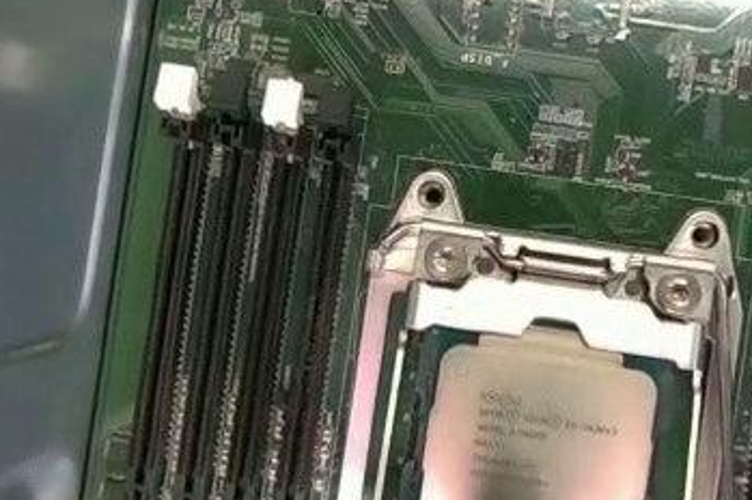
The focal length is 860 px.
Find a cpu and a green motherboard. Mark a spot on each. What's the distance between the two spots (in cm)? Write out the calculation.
Cpu: pixel (552, 427), depth ≈ 16.5 cm
Green motherboard: pixel (475, 22), depth ≈ 17.6 cm
Gap across the image ≈ 8.2 cm
Depth gap = 17.6 − 16.5 = 1.1 cm
Distance = √(gap across the image² + depth gap²) = √(8.2² + 1.1²) = 8.3 cm
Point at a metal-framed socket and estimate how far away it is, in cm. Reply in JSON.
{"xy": [544, 268], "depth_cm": 16.8}
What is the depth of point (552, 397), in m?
0.17
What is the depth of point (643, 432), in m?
0.17
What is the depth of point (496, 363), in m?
0.17
